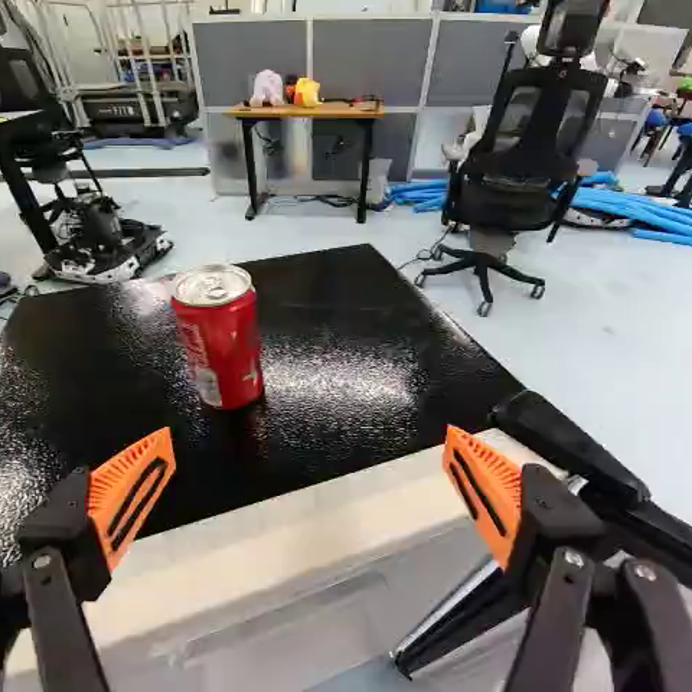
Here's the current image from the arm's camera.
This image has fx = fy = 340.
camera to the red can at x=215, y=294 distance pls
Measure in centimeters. About 23 cm
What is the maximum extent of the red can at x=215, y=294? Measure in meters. About 0.11 m
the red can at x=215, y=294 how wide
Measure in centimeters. About 5 cm
